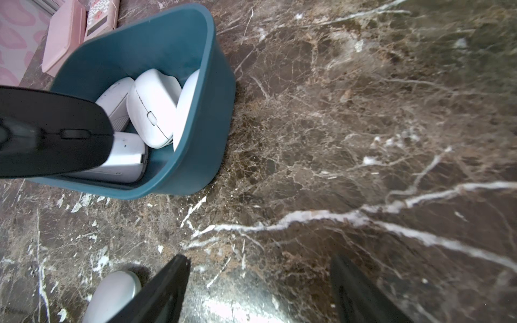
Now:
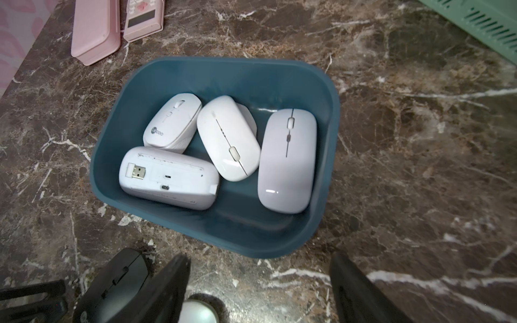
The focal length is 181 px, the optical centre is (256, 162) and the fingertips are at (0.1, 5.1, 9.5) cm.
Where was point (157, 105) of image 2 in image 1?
[97, 93]
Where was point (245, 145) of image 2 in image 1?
[162, 108]
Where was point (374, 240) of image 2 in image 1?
[290, 180]
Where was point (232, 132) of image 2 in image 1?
[149, 98]
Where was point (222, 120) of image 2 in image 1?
[141, 89]
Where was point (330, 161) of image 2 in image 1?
[206, 93]
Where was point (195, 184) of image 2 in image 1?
[119, 155]
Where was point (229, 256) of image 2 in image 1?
[156, 224]
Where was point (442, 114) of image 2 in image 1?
[360, 32]
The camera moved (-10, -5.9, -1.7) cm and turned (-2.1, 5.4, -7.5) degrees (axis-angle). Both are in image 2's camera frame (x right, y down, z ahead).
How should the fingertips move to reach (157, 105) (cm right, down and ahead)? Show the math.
Match in image 1: (97, 93)
Lens distortion: small
With the camera's turn undone = (97, 93) rotated by (2.1, -5.4, 7.5) degrees = (73, 55)
Shift in x = 73 - 157 = -84 px
Pixels from centre = 73 - 256 = -183 px
Depth = (focal length * move right - pixels from centre * move ahead) / shift = (181 * (-10) - (-183) * (-1.7)) / (-84) = (-1810 - 311.1) / (-84) = -2121.1 / (-84) = 25.3 cm
Right of the camera ≈ -13.9 cm
Down from the camera ≈ -7.4 cm
Offset = (right, down, depth) - fingertips = (-13.9, -7.4, 25.3) - (0.1, 5.1, 9.5) = (-14.0, -12.5, 15.8) cm
Between the fingers? no
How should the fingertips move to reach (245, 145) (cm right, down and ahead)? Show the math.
Match in image 1: (162, 108)
Lens distortion: small
With the camera's turn undone = (162, 108) rotated by (2.1, -5.4, 7.5) degrees = (147, 84)
Shift in x = 147 - 245 = -98 px
Pixels from centre = 147 - 256 = -109 px
Depth = (focal length * move right - pixels from centre * move ahead) / shift = (181 * (-10) - (-109) * (-1.7)) / (-98) = (-1810 - 185.3) / (-98) = -1995.3 / (-98) = 20.4 cm
Right of the camera = (x - centre x) * depth / focal length = (245 - 256) * 20.4 / 181 = -1.2 cm
Down from the camera = (y - centre y) * depth / focal length = (145 - 162) * 20.4 / 181 = -1.9 cm
Offset = (right, down, depth) - fingertips = (-1.2, -1.9, 20.4) - (0.1, 5.1, 9.5) = (-1.3, -7.0, 10.9) cm
Between the fingers? no
